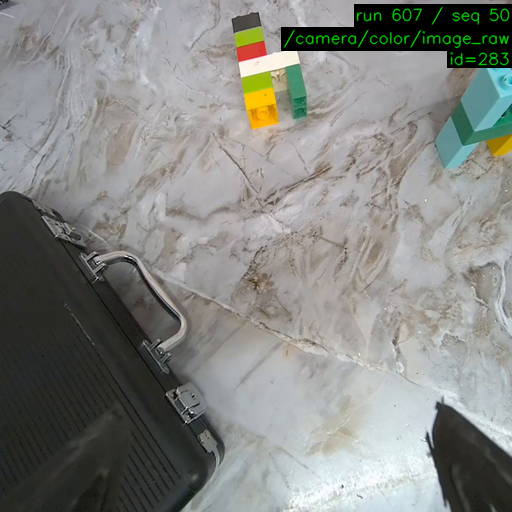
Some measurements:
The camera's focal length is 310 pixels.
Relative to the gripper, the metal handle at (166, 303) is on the left.
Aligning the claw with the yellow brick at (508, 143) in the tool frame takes 21.7 centimeters right and 4.0 centimeters up.
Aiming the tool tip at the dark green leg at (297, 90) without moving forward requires 1.9 centimeters right and 8.2 centimeters up.
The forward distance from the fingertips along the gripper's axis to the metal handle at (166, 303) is 18.0 centimeters.
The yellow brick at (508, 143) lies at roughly 29.1 centimeters from the camera.
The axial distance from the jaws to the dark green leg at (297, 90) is 28.9 centimeters.
